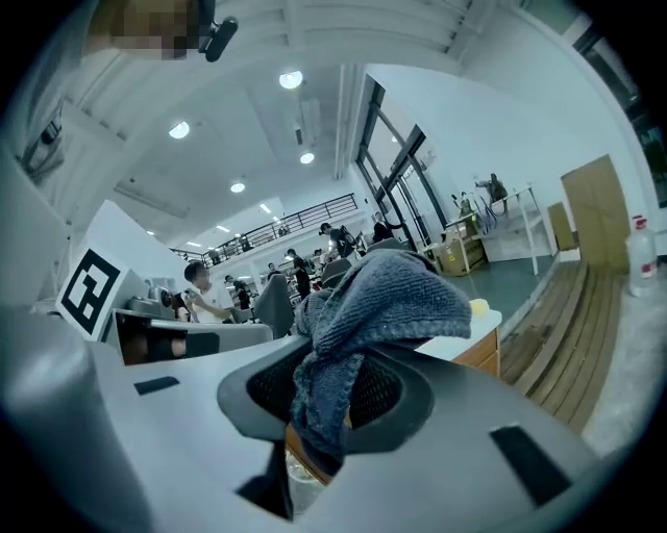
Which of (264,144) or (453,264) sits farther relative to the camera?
(264,144)

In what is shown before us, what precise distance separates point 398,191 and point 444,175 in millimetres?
1651

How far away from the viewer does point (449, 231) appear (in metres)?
2.08

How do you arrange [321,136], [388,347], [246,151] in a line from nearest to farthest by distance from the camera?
[388,347]
[246,151]
[321,136]

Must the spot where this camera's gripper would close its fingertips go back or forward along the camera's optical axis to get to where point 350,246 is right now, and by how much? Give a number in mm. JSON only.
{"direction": "forward", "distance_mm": 2537}

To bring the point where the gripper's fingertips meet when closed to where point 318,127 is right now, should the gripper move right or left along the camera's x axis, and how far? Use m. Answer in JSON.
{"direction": "left", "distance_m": 0.372}

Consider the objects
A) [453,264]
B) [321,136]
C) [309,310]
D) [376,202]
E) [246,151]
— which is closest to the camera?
[309,310]

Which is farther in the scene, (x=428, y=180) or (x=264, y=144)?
(x=264, y=144)

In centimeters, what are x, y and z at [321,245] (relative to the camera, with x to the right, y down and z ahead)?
(-35.2, -60.7, 542.8)

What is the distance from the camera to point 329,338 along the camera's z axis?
75 mm

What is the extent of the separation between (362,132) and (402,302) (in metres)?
5.70

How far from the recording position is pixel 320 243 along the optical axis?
5435 mm

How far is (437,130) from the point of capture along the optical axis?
1.73 metres

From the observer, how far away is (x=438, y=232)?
305.8 centimetres

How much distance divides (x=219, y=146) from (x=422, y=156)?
4.80 meters

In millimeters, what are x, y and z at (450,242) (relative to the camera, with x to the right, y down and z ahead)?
(1648, -285, 1867)

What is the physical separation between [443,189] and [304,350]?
350.6 cm

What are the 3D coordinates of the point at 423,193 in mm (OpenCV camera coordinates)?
(2044, -1547, 3044)

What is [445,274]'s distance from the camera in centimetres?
206.3

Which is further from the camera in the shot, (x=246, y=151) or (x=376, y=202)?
(x=376, y=202)

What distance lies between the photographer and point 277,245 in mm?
5421

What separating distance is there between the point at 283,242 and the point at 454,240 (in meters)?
4.96

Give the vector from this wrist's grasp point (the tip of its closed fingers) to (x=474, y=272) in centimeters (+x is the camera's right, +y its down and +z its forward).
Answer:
(188.0, 7.4, 153.6)

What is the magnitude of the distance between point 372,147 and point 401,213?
226.2cm

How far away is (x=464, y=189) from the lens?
1810 mm

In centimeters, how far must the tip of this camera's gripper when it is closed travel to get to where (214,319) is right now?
164.2

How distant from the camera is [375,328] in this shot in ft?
0.24
